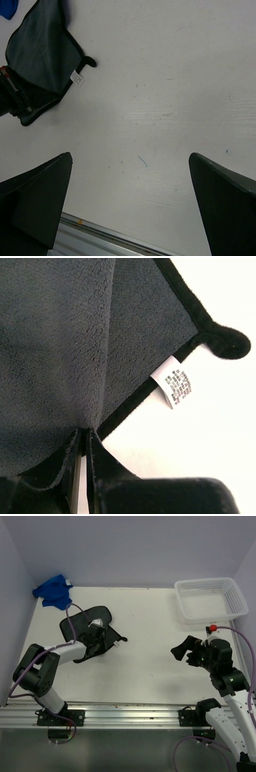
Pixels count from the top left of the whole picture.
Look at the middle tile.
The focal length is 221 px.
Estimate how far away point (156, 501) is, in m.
0.031
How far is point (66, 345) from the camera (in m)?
0.135
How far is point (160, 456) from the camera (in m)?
0.172
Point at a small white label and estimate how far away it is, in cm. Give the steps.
Pixel: (173, 387)
Edge pixels: (161, 389), (185, 373)
Apparent span = sqrt((185 - 161)^2 + (389 - 373)^2) = 29 px
Actual span ≈ 2.1 cm
Distance from the camera = focal length * actual span / apparent span = 221 * 2.1 / 29 = 16.0 cm
